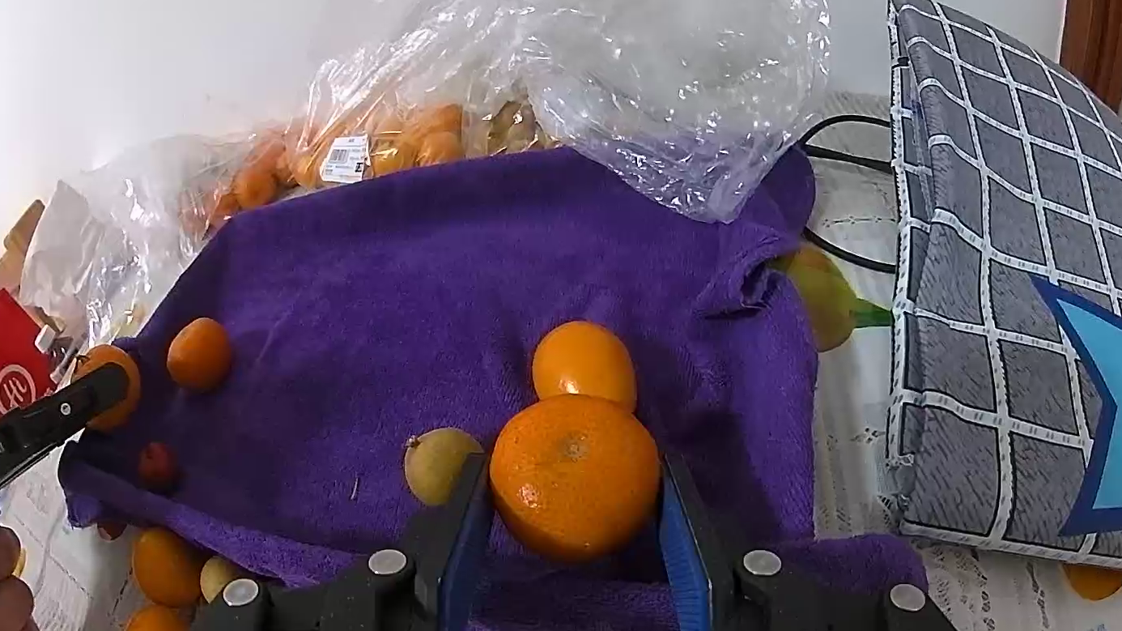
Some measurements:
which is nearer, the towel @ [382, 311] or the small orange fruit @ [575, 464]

the small orange fruit

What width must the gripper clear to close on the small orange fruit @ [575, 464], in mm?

37 millimeters

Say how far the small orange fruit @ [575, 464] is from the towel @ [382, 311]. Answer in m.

0.161 meters

